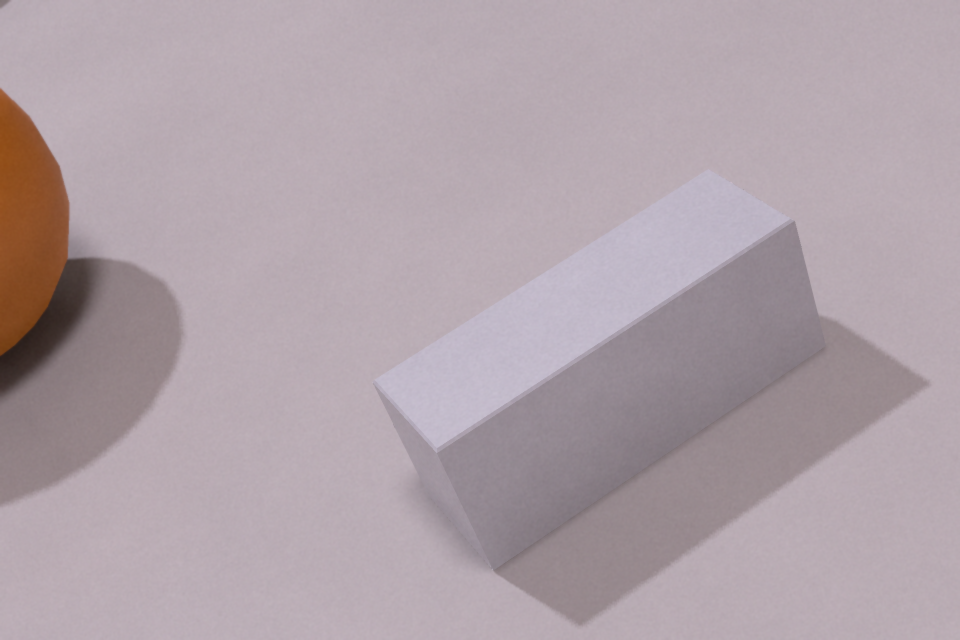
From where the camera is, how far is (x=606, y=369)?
25.0 centimetres

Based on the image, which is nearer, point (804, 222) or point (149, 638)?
point (149, 638)

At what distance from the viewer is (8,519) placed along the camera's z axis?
12.25 inches

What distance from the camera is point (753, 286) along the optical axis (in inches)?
10.14

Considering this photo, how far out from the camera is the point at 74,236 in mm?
391

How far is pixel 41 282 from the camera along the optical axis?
33.9 cm

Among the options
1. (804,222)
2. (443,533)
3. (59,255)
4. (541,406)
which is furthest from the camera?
(59,255)

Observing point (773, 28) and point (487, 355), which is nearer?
point (487, 355)

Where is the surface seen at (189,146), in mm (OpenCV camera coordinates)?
(-76, -46, 407)

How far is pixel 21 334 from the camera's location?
346 mm

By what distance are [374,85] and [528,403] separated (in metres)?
0.175

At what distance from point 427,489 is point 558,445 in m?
0.032

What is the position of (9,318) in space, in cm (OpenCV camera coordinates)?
(-10.1, 0.0, 33.4)

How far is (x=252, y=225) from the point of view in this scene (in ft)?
1.204

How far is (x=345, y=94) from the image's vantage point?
40.1 centimetres

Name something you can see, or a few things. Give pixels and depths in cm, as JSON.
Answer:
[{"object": "block", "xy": [604, 363], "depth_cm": 24.9}]

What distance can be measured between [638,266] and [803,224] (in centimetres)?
5.6

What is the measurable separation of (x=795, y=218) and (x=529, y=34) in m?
0.116
